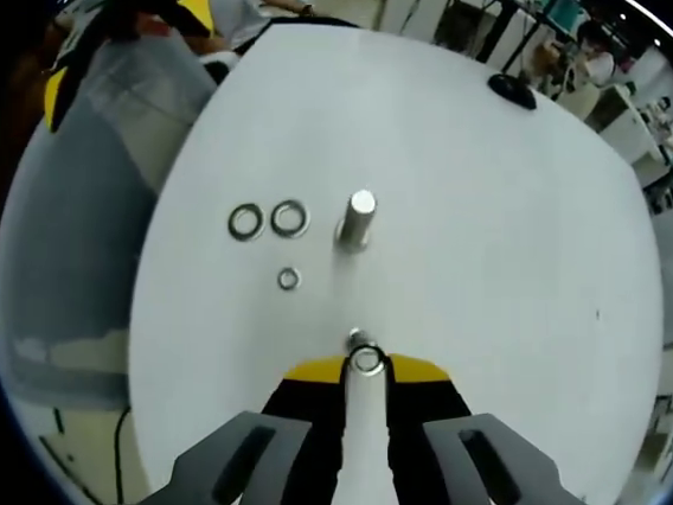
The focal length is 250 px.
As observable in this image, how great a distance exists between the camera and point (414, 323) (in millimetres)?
200

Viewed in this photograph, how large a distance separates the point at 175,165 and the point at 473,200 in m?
0.333

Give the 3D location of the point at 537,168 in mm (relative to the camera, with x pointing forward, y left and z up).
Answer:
(259, -284, 119)

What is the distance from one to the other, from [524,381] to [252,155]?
14.73 inches

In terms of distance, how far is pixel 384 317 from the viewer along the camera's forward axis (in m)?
0.201

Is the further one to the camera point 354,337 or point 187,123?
point 187,123

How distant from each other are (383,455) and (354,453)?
0.026m

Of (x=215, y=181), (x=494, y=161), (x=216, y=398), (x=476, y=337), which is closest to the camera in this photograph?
(x=216, y=398)

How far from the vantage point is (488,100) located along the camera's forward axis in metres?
0.291

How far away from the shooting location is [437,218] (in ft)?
0.745

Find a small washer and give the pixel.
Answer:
(367,364)

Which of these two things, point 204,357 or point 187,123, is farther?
point 187,123

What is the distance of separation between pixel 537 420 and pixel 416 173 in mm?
325

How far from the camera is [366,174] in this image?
9.28 inches

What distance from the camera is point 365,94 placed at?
0.884 ft

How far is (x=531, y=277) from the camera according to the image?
8.48 inches

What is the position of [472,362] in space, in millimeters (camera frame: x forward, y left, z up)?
(192, -123, -103)

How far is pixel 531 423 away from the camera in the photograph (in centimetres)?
17.0
